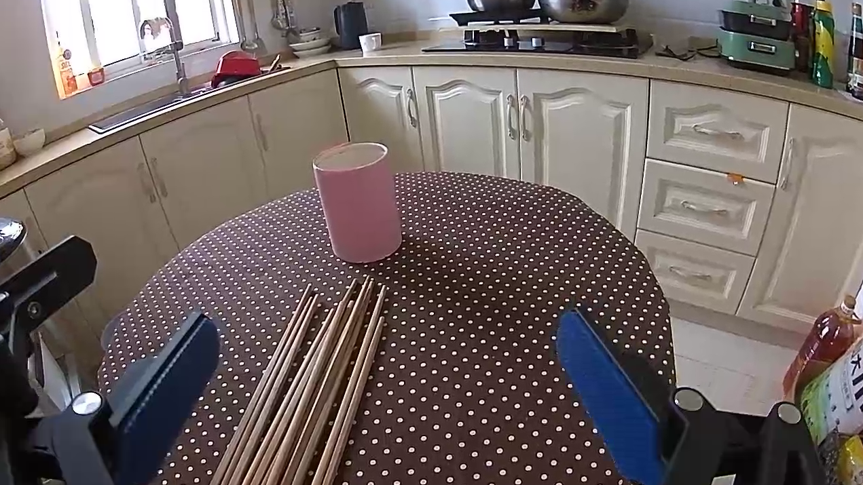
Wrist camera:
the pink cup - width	0.08 m
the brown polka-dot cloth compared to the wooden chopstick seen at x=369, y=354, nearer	the brown polka-dot cloth
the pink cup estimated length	0.13 m
